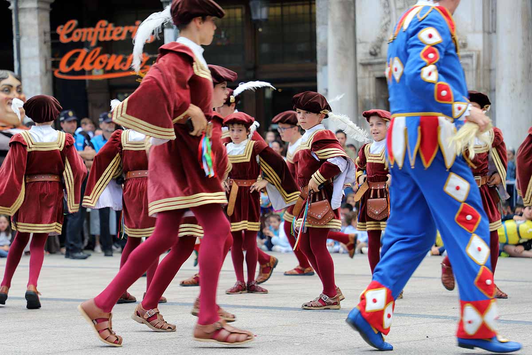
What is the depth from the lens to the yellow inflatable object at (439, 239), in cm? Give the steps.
Edges: (437, 230), (435, 246)
Actual size across the line of sight ≈ 21.9 cm
Apparent size = √((437 - 435)² + (246 - 230)²) = 16 px
Focal length ≈ 940 px
Depth = focal length · actual size / apparent size = 940 · 21.9 / 16 = 1286.6 cm
